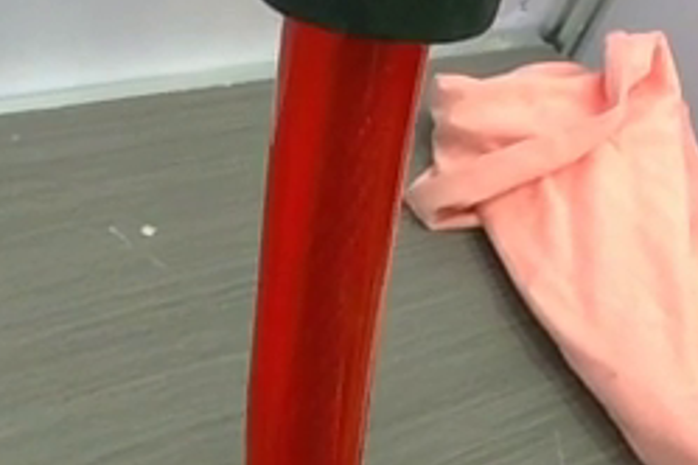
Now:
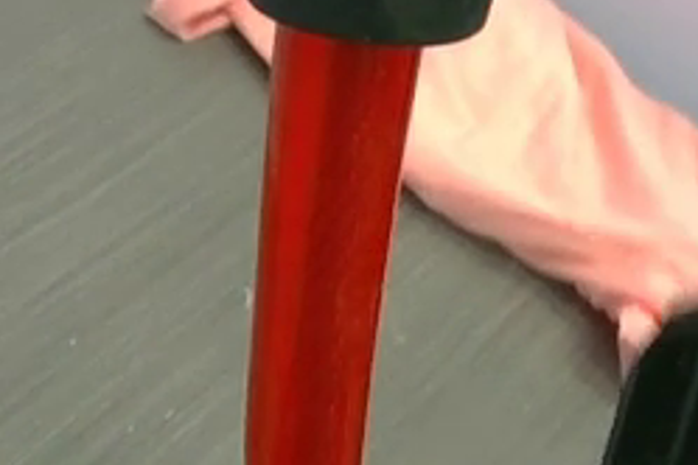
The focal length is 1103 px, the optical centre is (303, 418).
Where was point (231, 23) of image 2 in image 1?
[480, 224]
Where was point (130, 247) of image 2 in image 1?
hidden
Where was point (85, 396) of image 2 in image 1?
out of view
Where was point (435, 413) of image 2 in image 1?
out of view
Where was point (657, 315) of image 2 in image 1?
out of view
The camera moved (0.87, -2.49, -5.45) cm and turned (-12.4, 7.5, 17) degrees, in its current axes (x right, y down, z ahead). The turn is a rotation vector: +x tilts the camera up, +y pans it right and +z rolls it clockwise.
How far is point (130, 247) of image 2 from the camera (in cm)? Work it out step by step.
In image 1: hidden, so can't triangulate
Depth by eye ≈ 61.3 cm
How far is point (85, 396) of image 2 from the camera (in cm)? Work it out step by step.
In image 1: out of view, so can't triangulate
Depth by eye ≈ 56.4 cm
